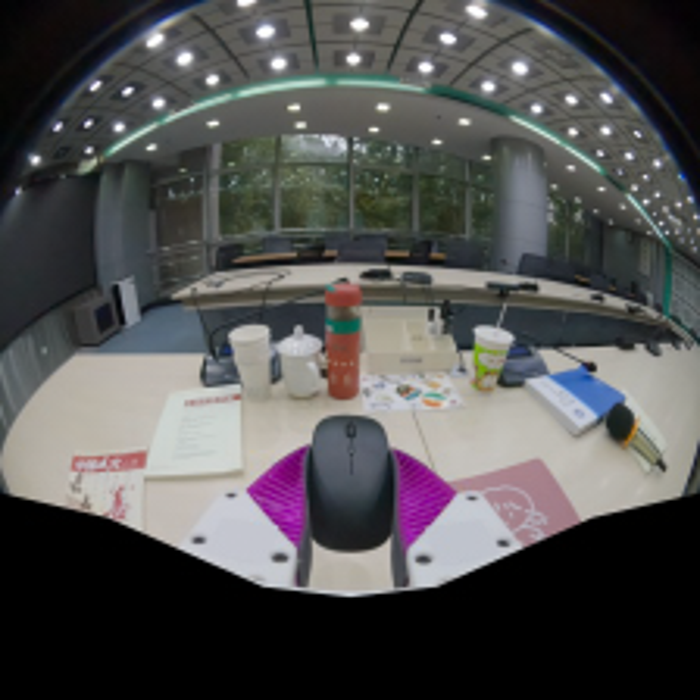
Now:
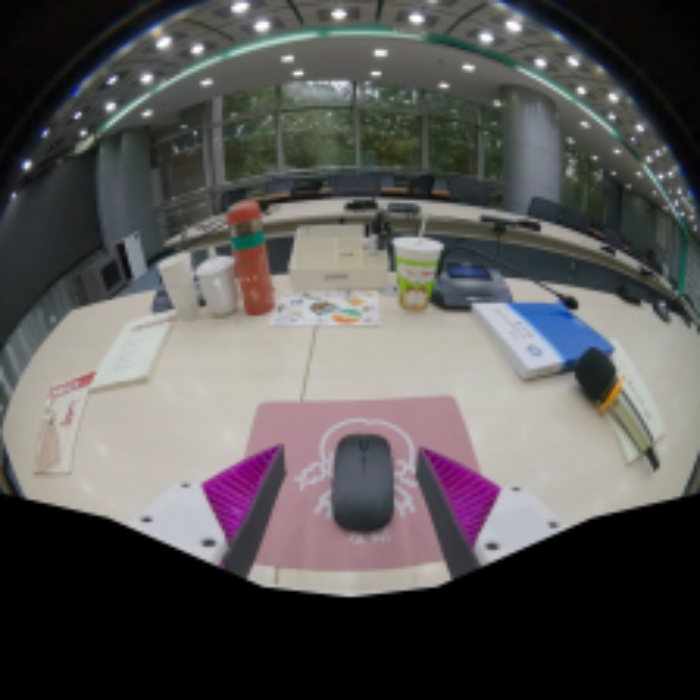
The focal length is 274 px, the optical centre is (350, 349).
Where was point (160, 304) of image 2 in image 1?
[212, 376]
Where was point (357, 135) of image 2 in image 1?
[351, 194]
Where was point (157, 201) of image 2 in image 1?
[153, 247]
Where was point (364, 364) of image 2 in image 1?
[471, 443]
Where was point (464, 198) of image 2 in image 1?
[457, 260]
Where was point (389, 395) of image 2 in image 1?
[500, 466]
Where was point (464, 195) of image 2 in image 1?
[457, 257]
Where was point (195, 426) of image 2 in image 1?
hidden
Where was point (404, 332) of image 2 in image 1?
[486, 412]
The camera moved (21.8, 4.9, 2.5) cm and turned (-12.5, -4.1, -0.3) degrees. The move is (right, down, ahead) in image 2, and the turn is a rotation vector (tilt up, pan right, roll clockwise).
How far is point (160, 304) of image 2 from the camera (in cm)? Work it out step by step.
Match in image 1: (212, 376)
Lens distortion: too large to triangulate
Depth by eye ≈ 56.9 cm
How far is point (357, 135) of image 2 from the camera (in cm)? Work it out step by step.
Match in image 1: (351, 194)
Lens distortion: too large to triangulate
Depth by eye ≈ 382.5 cm
